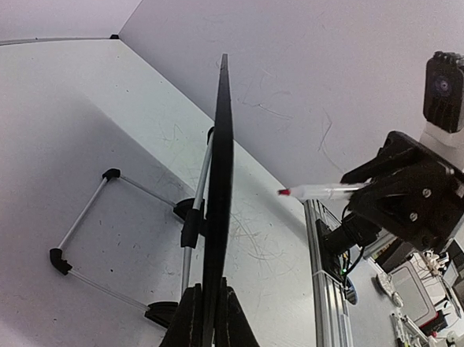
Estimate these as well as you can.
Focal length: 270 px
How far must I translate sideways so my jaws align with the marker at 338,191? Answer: 7.7cm to the right
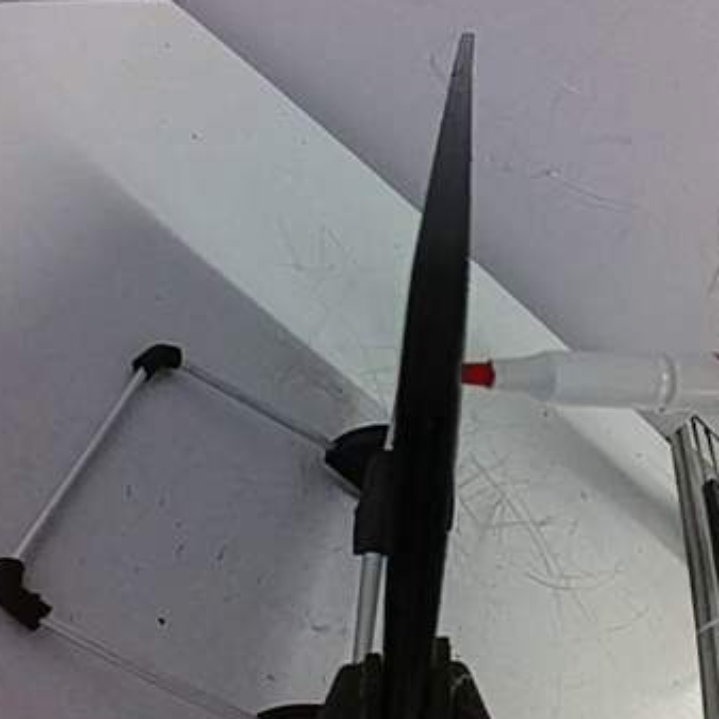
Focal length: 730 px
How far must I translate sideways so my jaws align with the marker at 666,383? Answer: 3.9cm to the right
